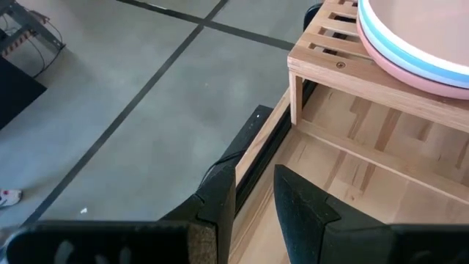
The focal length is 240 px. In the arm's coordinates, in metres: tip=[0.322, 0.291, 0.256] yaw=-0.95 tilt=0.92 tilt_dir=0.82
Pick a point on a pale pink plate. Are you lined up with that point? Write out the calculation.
Pale pink plate: pixel (447, 91)
Spot straight below the gripper: (293, 243)
Gap right in the picture ≈ 0.144 m
Gap up in the picture ≈ 0.086 m
Picture right, in the arm's axes = (cos(yaw), sin(yaw)) = (cos(-0.95), sin(-0.95)) = (0.582, -0.813)
Picture up, in the arm's axes = (-sin(yaw), cos(yaw)) = (0.813, 0.582)
Move = gap right × picture right + gap up × picture up = 0.144 × (0.582, -0.813) + 0.086 × (0.813, 0.582) = (0.154, -0.067) m
Target = tip + move = (0.322, 0.291) + (0.154, -0.067) = (0.476, 0.224) m
Distance to move = √(0.154² + (-0.067)²) = 0.168 m
Lined up (within 0.02 m)? 0.168 ≥ 0.02, so no
